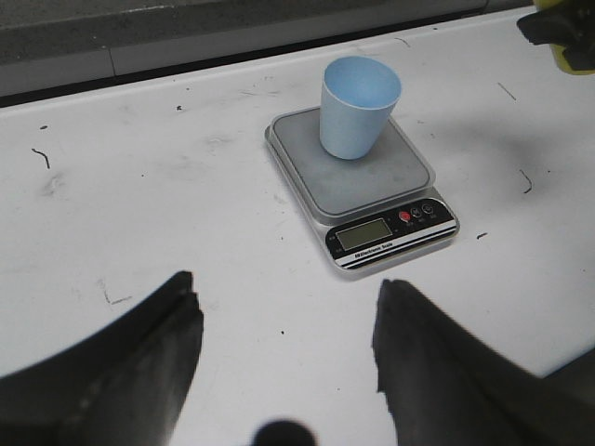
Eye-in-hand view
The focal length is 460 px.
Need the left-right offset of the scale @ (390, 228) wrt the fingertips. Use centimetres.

Close to 9.7 centimetres to the right.

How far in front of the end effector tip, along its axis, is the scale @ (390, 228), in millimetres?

320 millimetres forward.

